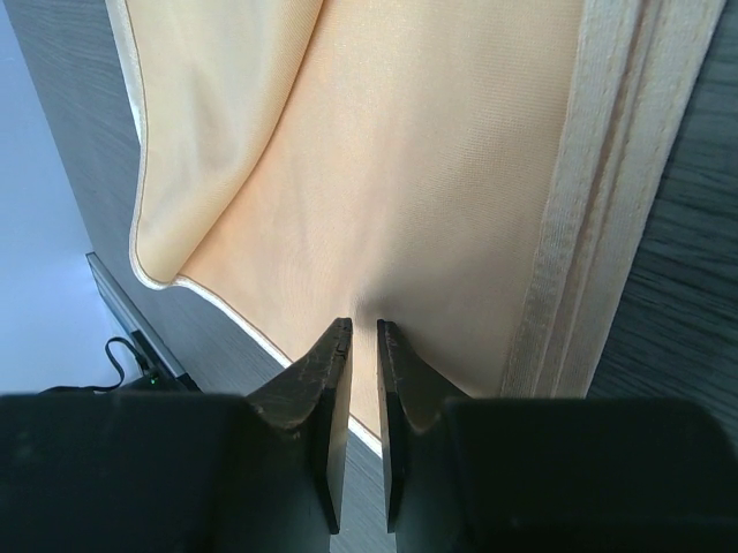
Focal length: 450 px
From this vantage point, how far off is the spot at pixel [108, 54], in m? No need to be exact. 0.28 m
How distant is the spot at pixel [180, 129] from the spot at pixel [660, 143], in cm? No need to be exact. 19 cm
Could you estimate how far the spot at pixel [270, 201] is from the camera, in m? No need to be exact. 0.19 m
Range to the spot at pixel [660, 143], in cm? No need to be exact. 8 cm
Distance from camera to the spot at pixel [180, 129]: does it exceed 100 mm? yes
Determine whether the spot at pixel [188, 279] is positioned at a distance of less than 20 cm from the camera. no
